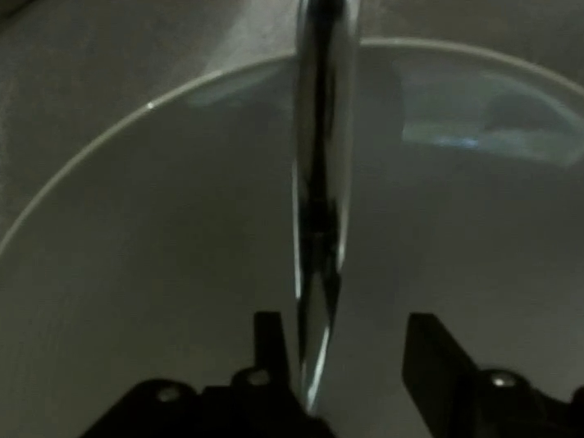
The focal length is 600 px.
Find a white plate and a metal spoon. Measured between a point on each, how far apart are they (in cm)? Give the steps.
White plate: at (529, 233), depth: about 15.9 cm
Metal spoon: at (332, 159), depth: about 14.2 cm
Gap across the image: about 5.7 cm
Depth gap = 15.9 - 14.2 = 1.7 cm
Straight-line distance = sqrt(gap across the image^2 + depth gap^2) = sqrt(5.7^2 + 1.7^2) = 5.9 cm
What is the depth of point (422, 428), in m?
0.19
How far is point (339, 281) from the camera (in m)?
0.16
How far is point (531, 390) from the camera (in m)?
0.12
